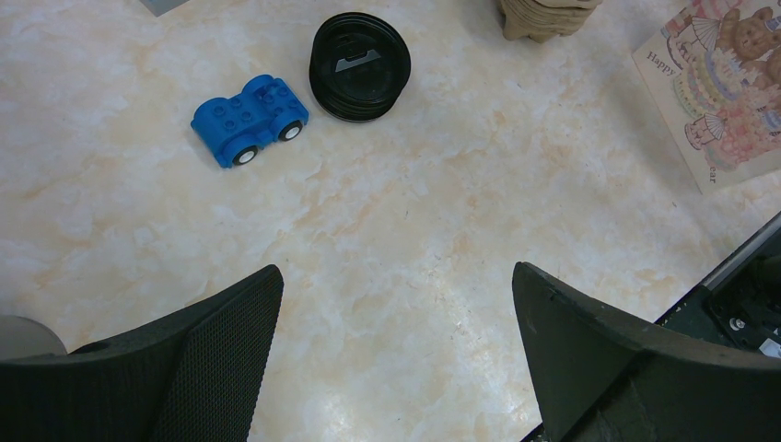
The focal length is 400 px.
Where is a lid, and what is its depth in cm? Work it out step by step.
Pixel: (359, 64)
Edge pixels: (310, 59), (409, 76)
Apparent size = sqrt((409 - 310)^2 + (76 - 59)^2) = 100 px
Actual size: about 9.3 cm
Distance = focal length * actual size / apparent size = 400 * 9.3 / 100 = 37.2 cm
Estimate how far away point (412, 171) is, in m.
0.408
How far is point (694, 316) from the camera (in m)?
0.433
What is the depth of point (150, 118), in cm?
36.2
